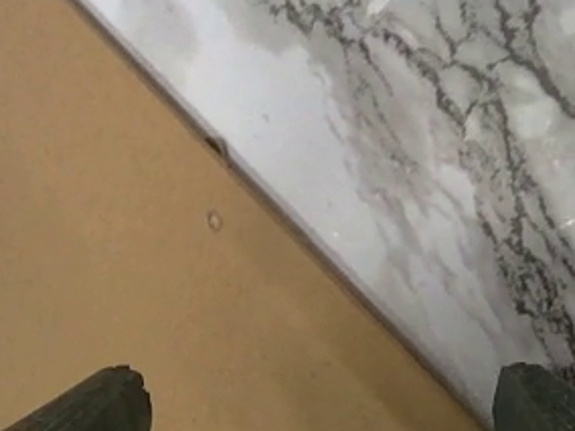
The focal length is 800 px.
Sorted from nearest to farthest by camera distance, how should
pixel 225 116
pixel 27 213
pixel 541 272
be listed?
pixel 541 272 < pixel 225 116 < pixel 27 213

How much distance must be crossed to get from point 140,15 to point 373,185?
79 mm

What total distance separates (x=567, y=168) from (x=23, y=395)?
0.21m

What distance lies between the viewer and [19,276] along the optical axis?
0.854ft

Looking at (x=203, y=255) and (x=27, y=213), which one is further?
(x=27, y=213)

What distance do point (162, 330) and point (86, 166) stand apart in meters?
0.05

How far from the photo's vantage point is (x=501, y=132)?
0.471ft

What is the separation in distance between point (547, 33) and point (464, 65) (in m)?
0.02

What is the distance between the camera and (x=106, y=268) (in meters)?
0.23

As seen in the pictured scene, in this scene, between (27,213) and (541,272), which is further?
(27,213)

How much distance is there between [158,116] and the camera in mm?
202

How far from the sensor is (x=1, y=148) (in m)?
0.25

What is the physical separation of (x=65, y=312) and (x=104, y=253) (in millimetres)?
31

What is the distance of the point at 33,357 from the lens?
0.26 meters

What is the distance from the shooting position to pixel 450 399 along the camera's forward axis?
0.518ft

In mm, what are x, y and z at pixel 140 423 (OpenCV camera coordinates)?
(-26, 37, 141)

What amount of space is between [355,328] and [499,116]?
0.06m

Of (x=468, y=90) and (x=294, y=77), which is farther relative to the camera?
(x=294, y=77)

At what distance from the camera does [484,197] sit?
0.15m

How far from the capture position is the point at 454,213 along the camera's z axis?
6.00 inches

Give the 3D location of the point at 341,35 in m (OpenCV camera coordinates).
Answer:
(0.011, -0.036, 0.164)

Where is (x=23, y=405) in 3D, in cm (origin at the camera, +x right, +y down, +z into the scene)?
(-8.9, 6.5, 27.3)

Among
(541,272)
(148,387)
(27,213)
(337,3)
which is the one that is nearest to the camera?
(541,272)
